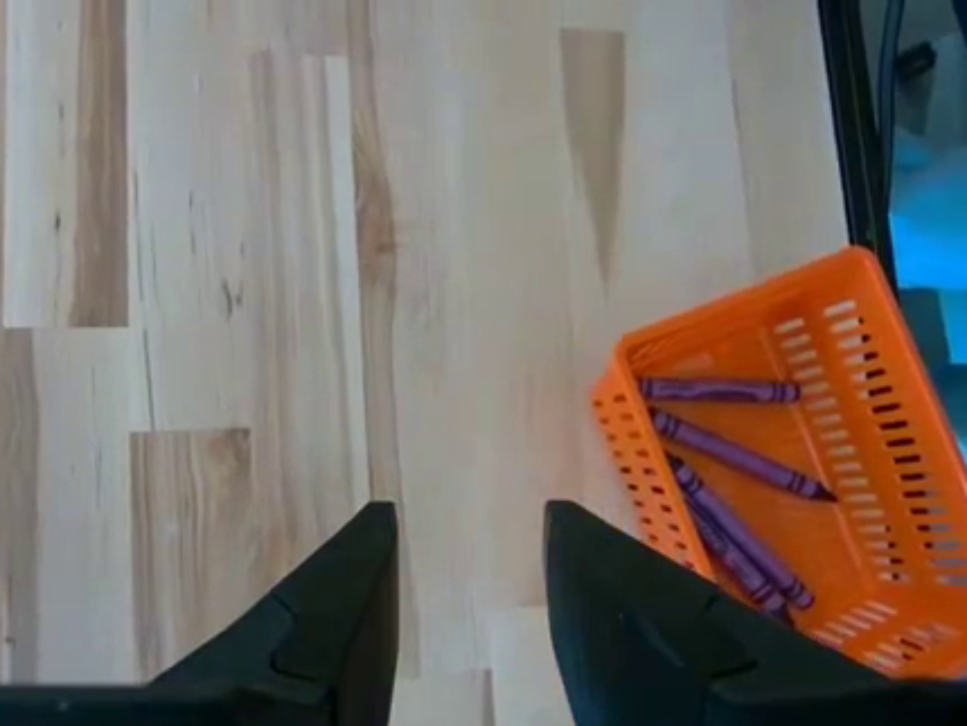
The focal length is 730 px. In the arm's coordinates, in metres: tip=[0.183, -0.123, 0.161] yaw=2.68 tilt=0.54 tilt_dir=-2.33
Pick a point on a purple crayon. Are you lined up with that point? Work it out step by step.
Purple crayon: at (774, 470)
Where the gripper would land: (361, 538)
Gap right in the picture ~ 0.172 m
Gap up in the picture ~ 0.026 m
Picture right, in the arm's axes = (cos(yaw), sin(yaw)) = (cos(2.68), sin(2.68)) = (-0.895, 0.445)
Picture up, in the arm's axes = (-sin(yaw), cos(yaw)) = (-0.445, -0.895)
Move = gap right * picture right + gap up * picture up = 0.172 * (-0.895, 0.445) + 0.026 * (-0.445, -0.895) = (-0.166, 0.053) m
Goal = tip + move = (0.183, -0.123) + (-0.166, 0.053) = (0.017, -0.070) m
Distance to move = sqrt((-0.166)**2 + 0.053**2) = 0.174 m
Lined up (within 0.02 m)? 0.174 >= 0.02, so no
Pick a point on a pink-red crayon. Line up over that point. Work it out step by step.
Pink-red crayon: at (738, 391)
Where the gripper would land: (361, 538)
Gap right in the picture ~ 0.157 m
Gap up in the picture ~ 0.059 m
Picture right, in the arm's axes = (cos(yaw), sin(yaw)) = (cos(2.68), sin(2.68)) = (-0.895, 0.445)
Picture up, in the arm's axes = (-sin(yaw), cos(yaw)) = (-0.445, -0.895)
Move = gap right * picture right + gap up * picture up = 0.157 * (-0.895, 0.445) + 0.059 * (-0.445, -0.895) = (-0.167, 0.017) m
Goal = tip + move = (0.183, -0.123) + (-0.167, 0.017) = (0.016, -0.106) m
Distance to move = sqrt((-0.167)**2 + 0.017**2) = 0.168 m
Lined up already (within 0.02 m)? 0.168 >= 0.02, so no
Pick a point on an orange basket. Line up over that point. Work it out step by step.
Orange basket: at (893, 551)
Where the gripper would land: (361, 538)
Gap right in the picture ~ 0.218 m
Gap up in the picture ~ -0.008 m
Picture right, in the arm's axes = (cos(yaw), sin(yaw)) = (cos(2.68), sin(2.68)) = (-0.895, 0.445)
Picture up, in the arm's axes = (-sin(yaw), cos(yaw)) = (-0.445, -0.895)
Move = gap right * picture right + gap up * picture up = 0.218 * (-0.895, 0.445) + (-0.008) * (-0.445, -0.895) = (-0.192, 0.104) m
Goal = tip + move = (0.183, -0.123) + (-0.192, 0.104) = (-0.009, -0.019) m
Distance to move = sqrt((-0.192)**2 + 0.104**2) = 0.218 m
Lined up already (within 0.02 m)? 0.218 >= 0.02, so no
